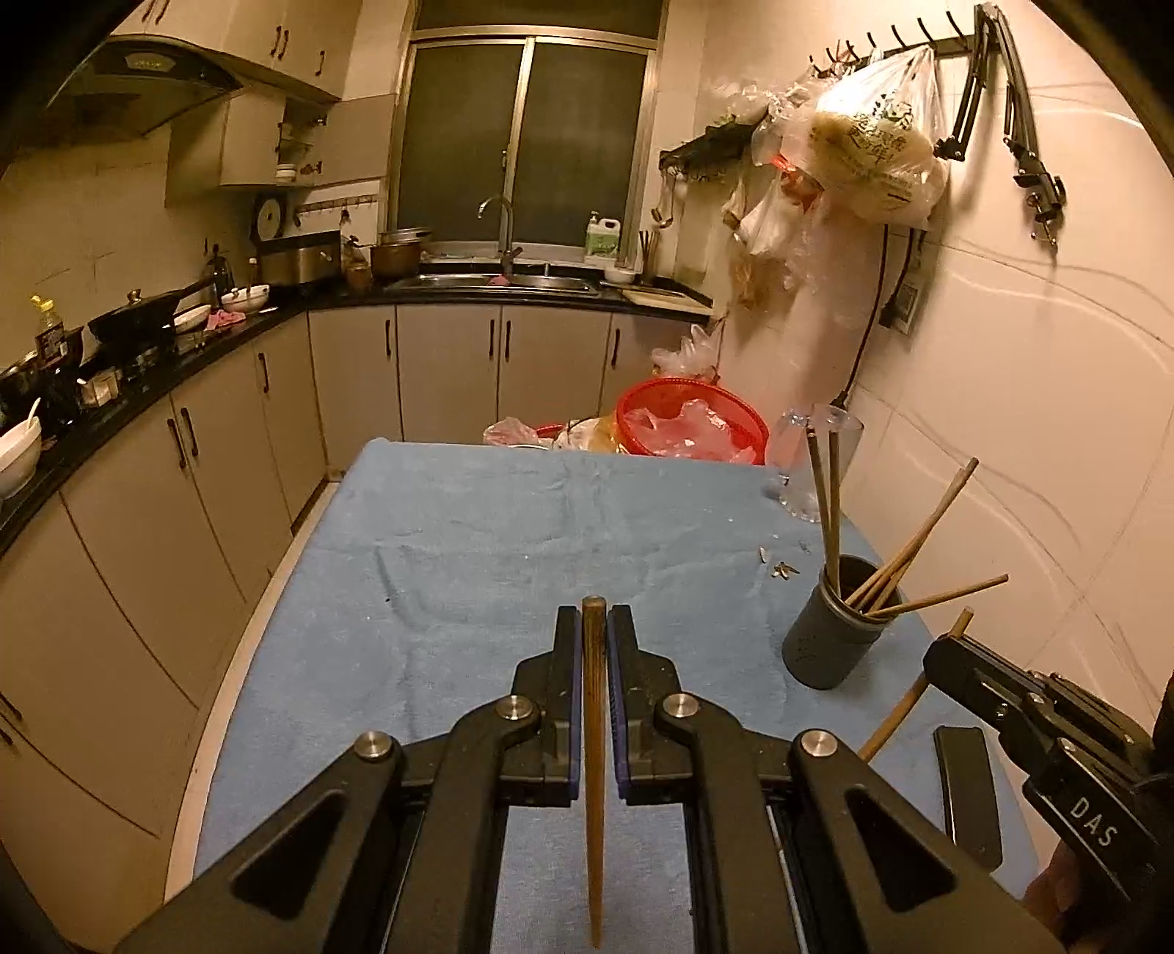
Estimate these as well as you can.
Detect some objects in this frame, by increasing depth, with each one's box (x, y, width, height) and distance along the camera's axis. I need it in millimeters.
- dark gray cup: [782, 555, 108, 135], 320 mm
- clear glass pitcher: [767, 404, 97, 118], 564 mm
- red plastic basket: [616, 377, 153, 88], 1013 mm
- white bowl: [221, 285, 49, 28], 1040 mm
- metal cooking pot: [257, 230, 85, 57], 1113 mm
- white plastic bag: [651, 324, 68, 59], 1237 mm
- metal cooking pot: [370, 228, 61, 54], 1488 mm
- metal faucet: [478, 194, 44, 84], 1603 mm

